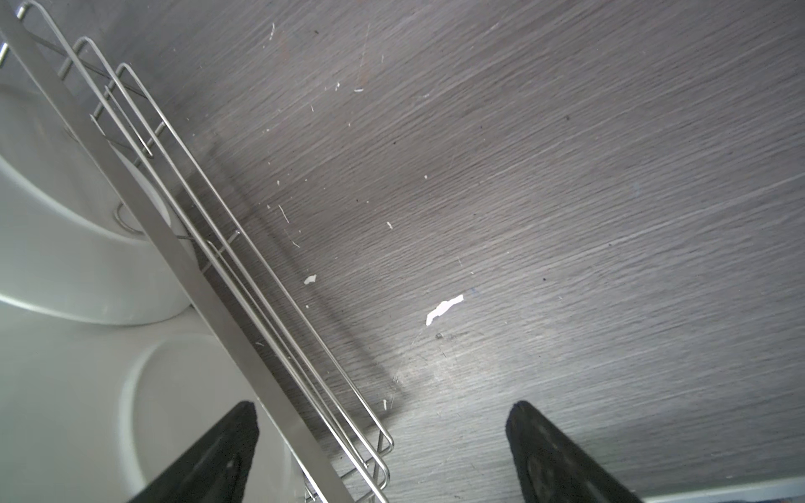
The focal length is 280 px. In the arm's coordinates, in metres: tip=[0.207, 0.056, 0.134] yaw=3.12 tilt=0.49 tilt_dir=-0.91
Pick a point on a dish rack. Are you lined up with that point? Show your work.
Dish rack: pixel (118, 95)
Where the gripper would land: (435, 309)
Offset right in the image ≈ -0.309 m
Offset up in the image ≈ 0.179 m
Image right, in the arm's axes = (cos(yaw), sin(yaw)) = (cos(3.12), sin(3.12)) = (-1.000, 0.022)
Image up, in the arm's axes = (-sin(yaw), cos(yaw)) = (-0.022, -1.000)
Move = offset right × image right + offset up × image up = -0.309 × (-1.000, 0.022) + 0.179 × (-0.022, -1.000) = (0.305, -0.186) m
Goal = tip + move = (0.207, 0.056) + (0.305, -0.186) = (0.512, -0.130) m
Length of the move = √(0.305² + (-0.186)²) = 0.357 m
Lined up (within 0.02 m)? 0.357 ≥ 0.02, so no
